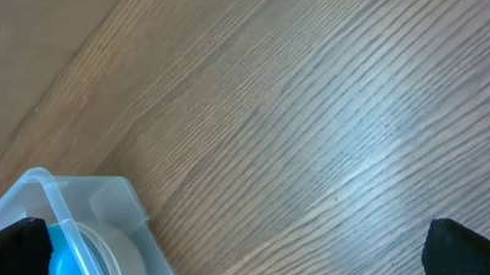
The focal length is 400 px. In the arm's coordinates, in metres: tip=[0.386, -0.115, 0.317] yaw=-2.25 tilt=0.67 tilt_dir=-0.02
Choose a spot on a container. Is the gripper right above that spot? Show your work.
Container: at (90, 203)
Spot straight below the gripper: (376, 157)
Error right in the picture ≈ -0.336 m
Error up in the picture ≈ -0.067 m
Picture right, in the arm's axes = (cos(yaw), sin(yaw)) = (cos(-2.25), sin(-2.25)) = (-0.628, -0.778)
Picture up, in the arm's axes = (-sin(yaw), cos(yaw)) = (0.778, -0.628)
Move = error right · picture right + error up · picture up = -0.336 · (-0.628, -0.778) + (-0.067) · (0.778, -0.628) = (0.159, 0.303) m
New position = tip + move = (0.386, -0.115) + (0.159, 0.303) = (0.545, 0.188) m
Length of the move = √(0.159² + 0.303²) = 0.342 m
Lined up (within 0.02 m)? 0.342 ≥ 0.02, so no
